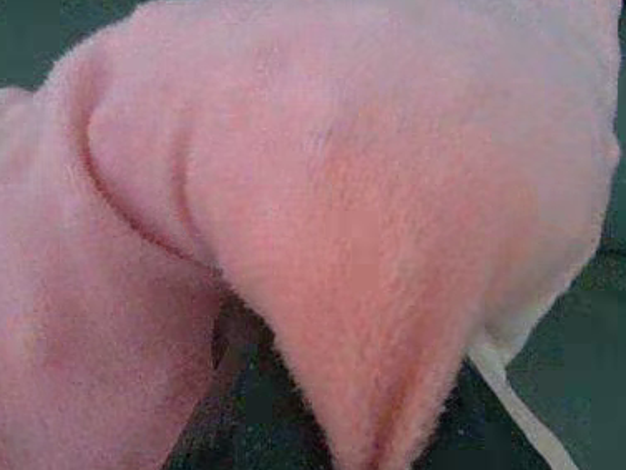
Q: Camera-to-pixel (513, 80) range in m? Round it. Reply in plain English.
A: The picture puts pixel (513, 80) at a depth of 0.08 meters.
Q: Camera-to-pixel (532, 175) range in m? Round it. Reply in plain English.
A: The picture puts pixel (532, 175) at a depth of 0.07 meters.
Q: Camera-to-pixel (39, 411) range in m? Round it. Reply in plain English.
A: The picture puts pixel (39, 411) at a depth of 0.09 meters.
Q: Camera-to-pixel (557, 138) range in m? Round it. Reply in plain English.
A: The picture puts pixel (557, 138) at a depth of 0.08 meters.
Q: Camera-to-pixel (254, 206) range in m? Round it. Reply in plain English.
A: The picture puts pixel (254, 206) at a depth of 0.07 meters.
Q: Camera-to-pixel (205, 138) range in m? Round it. Reply in plain English.
A: The picture puts pixel (205, 138) at a depth of 0.08 meters.
Q: Check whether the distance from the camera to pixel (20, 170) is below 0.08 meters.
A: no
